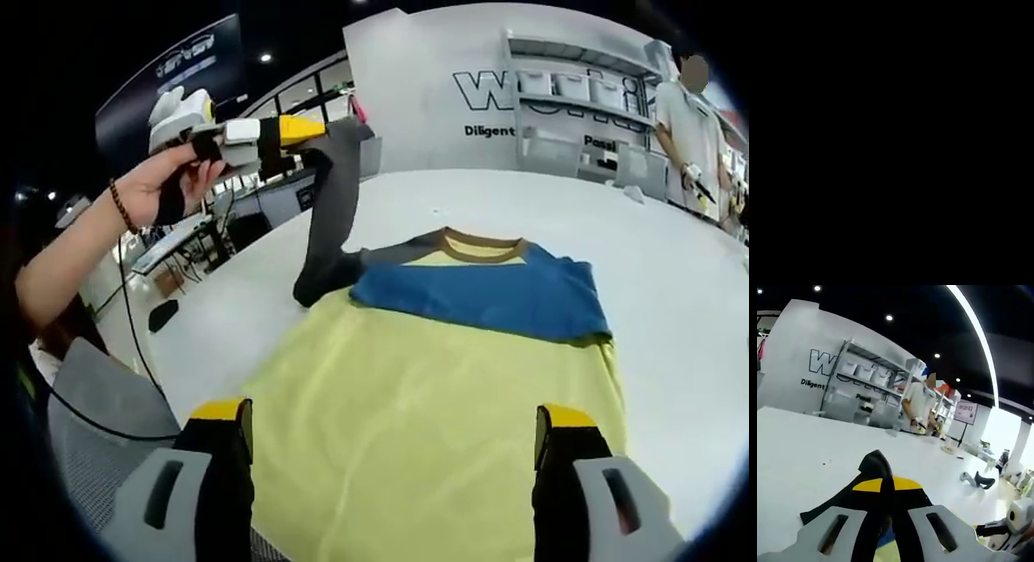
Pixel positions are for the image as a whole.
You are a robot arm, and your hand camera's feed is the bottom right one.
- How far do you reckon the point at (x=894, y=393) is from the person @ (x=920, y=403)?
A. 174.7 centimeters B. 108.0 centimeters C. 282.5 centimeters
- B
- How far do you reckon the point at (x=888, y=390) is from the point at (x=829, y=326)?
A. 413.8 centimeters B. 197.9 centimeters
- B
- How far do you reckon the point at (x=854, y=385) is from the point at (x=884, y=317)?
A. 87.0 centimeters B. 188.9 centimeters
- B
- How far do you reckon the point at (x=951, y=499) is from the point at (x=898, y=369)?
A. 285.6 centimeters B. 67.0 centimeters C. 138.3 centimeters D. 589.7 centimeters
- A
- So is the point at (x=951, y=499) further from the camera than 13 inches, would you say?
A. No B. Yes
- B
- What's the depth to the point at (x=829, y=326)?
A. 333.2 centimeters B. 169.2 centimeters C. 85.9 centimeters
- B
